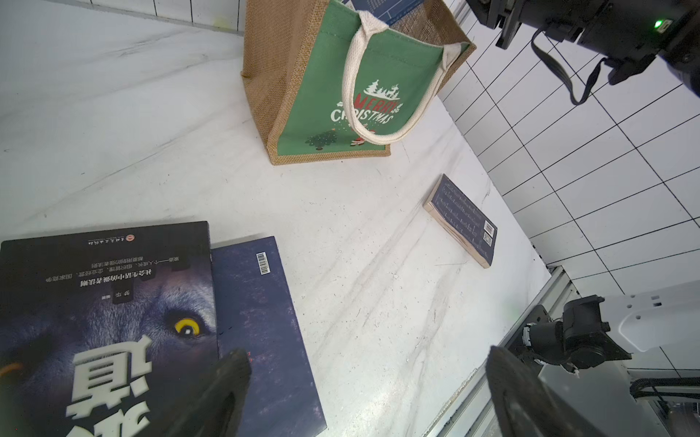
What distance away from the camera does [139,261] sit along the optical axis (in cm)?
22.7

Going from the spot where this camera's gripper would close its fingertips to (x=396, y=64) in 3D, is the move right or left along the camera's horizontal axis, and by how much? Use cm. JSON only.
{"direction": "right", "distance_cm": 4.1}

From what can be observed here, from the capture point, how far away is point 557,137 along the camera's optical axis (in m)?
0.63

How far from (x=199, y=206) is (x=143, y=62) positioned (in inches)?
9.01

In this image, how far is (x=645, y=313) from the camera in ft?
1.11

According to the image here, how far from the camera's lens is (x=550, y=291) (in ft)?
1.97

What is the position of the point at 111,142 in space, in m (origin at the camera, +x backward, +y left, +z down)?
(-0.290, 0.297, -0.086)

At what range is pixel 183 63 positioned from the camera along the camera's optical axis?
0.38m

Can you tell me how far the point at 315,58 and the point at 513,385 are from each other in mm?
288

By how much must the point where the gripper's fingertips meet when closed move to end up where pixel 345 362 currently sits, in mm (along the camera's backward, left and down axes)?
(-217, 21, 120)

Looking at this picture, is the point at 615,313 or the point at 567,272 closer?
the point at 615,313

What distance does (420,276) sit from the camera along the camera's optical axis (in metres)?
0.43

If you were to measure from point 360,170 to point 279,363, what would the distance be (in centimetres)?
32.2

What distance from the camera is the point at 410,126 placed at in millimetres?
362

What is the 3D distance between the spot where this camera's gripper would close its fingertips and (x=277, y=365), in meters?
0.21

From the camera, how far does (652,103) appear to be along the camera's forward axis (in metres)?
0.49

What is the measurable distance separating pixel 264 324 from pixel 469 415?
12.91 inches

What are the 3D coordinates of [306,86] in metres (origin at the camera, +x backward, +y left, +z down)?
(-0.284, 0.064, -0.145)

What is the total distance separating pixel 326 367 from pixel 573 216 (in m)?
0.70

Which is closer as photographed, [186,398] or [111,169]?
[186,398]

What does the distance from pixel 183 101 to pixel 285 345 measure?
0.35 meters

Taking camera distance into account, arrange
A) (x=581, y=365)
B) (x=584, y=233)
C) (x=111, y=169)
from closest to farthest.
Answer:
(x=111, y=169), (x=581, y=365), (x=584, y=233)

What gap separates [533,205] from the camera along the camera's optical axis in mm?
699

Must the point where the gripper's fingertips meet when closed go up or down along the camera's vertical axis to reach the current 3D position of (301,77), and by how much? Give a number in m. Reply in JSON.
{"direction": "up", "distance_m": 0.198}

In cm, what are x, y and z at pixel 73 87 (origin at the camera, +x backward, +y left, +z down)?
(-29.6, 34.8, -14.9)

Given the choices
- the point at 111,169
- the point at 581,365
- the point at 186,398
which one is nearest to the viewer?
the point at 186,398

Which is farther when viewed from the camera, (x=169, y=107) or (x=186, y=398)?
(x=169, y=107)
